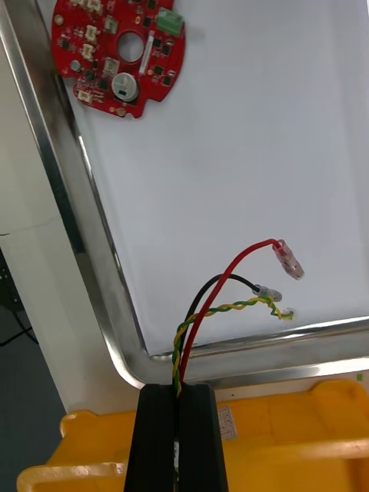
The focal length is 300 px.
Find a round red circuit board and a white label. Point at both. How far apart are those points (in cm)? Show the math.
Round red circuit board: pixel (86, 41), depth: about 20.3 cm
White label: pixel (227, 426), depth: about 25.1 cm
Gap across the image: about 30.6 cm
Depth gap = 25.1 - 20.3 = 4.8 cm
Total distance = sqrt(gap across the image^2 + depth gap^2) = sqrt(30.6^2 + 4.8^2) = 31.0 cm
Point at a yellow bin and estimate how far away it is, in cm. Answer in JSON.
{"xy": [326, 436], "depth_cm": 21.5}
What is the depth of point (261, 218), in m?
0.231
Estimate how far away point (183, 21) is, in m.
0.200
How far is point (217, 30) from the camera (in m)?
0.202
